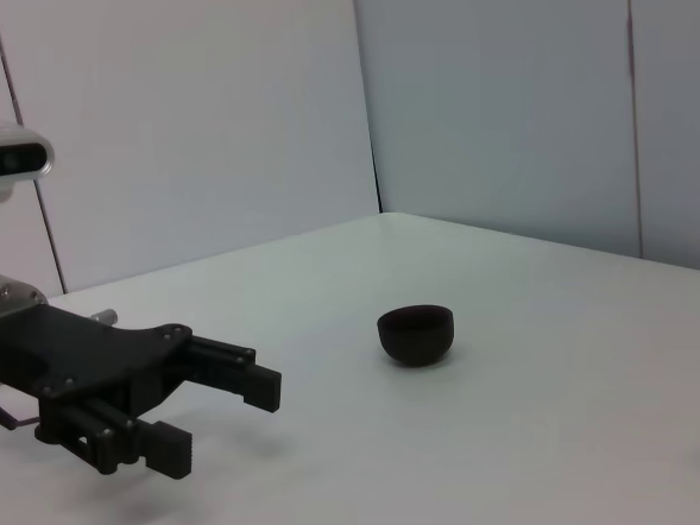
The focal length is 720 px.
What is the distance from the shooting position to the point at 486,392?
426mm

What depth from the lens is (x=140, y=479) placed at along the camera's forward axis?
1.279 ft

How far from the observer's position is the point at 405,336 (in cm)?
46.3

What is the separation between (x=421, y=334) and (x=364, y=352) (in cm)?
6.6

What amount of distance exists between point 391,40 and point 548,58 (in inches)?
9.69

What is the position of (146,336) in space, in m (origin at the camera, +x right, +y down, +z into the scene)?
(-0.103, 0.038, 0.369)

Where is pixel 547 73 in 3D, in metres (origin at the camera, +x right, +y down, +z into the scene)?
(0.187, -0.180, 0.682)

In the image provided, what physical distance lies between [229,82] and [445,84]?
9.77 inches

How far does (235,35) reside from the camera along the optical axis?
0.83 m

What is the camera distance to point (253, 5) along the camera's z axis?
0.84 m

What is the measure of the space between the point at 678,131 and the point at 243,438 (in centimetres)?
42.1

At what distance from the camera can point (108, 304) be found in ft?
2.38

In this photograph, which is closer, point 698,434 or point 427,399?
point 698,434

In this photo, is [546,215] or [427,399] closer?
[427,399]

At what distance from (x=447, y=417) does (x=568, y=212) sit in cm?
36.7

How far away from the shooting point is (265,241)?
89.1 cm

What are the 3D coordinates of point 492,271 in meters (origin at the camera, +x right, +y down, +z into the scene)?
(0.130, 0.008, 0.651)

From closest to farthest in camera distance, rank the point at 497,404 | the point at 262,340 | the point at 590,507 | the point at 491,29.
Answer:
the point at 590,507 < the point at 497,404 < the point at 262,340 < the point at 491,29

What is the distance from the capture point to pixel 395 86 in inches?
34.77

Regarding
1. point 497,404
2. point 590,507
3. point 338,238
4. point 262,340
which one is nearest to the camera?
point 590,507

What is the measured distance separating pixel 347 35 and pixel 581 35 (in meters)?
0.35

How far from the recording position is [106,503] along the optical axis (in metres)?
0.37

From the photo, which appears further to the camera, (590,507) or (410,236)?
(410,236)
